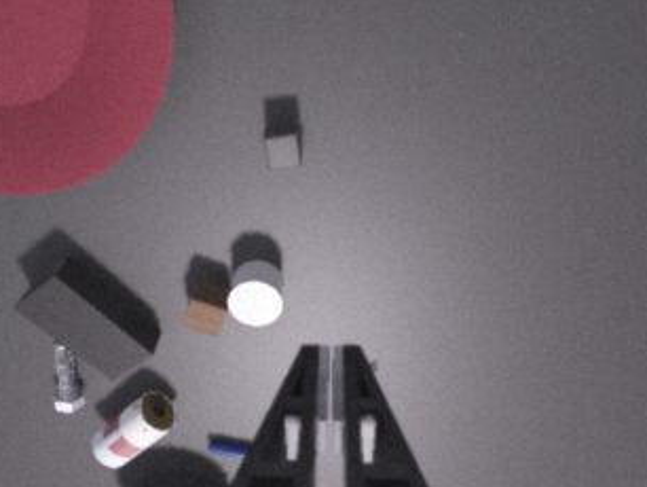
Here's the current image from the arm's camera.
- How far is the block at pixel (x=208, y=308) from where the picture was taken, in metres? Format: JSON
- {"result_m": 0.310}
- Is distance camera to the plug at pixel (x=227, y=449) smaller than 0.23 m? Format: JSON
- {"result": false}
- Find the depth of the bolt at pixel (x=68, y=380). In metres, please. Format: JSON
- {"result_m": 0.350}
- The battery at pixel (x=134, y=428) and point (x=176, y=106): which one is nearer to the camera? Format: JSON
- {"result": "point (x=176, y=106)"}
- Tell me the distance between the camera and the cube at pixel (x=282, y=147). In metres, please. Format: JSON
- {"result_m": 0.267}
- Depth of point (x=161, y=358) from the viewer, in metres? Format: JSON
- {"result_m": 0.360}
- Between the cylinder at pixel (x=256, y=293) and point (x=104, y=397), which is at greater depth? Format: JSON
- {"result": "point (x=104, y=397)"}
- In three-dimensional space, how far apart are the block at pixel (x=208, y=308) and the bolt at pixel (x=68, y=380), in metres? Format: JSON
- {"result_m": 0.131}
